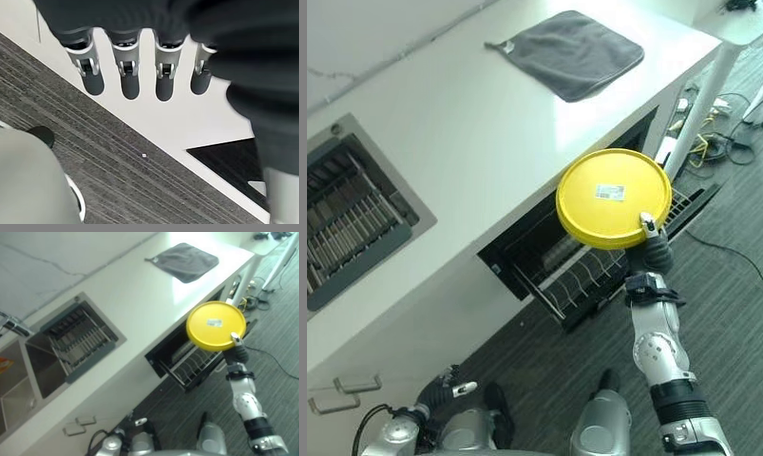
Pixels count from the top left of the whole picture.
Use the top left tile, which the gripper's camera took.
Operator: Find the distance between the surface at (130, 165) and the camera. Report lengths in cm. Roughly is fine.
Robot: 67
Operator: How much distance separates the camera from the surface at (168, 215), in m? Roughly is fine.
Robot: 0.68
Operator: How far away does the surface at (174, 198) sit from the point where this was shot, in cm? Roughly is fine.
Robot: 69
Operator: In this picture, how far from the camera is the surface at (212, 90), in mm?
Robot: 389
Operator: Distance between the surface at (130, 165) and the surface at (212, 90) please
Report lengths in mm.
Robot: 372
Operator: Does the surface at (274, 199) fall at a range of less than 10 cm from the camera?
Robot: Yep
